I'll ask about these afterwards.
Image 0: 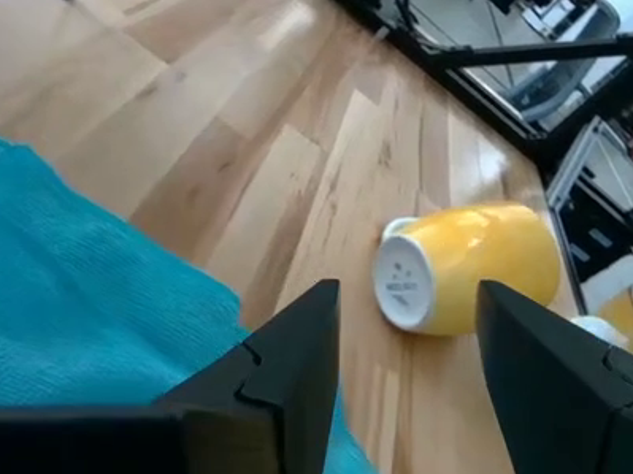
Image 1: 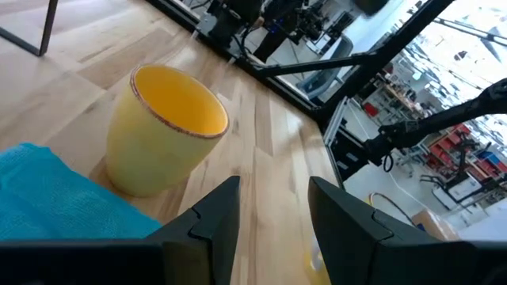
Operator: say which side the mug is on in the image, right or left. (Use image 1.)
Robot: left
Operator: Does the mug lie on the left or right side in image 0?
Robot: right
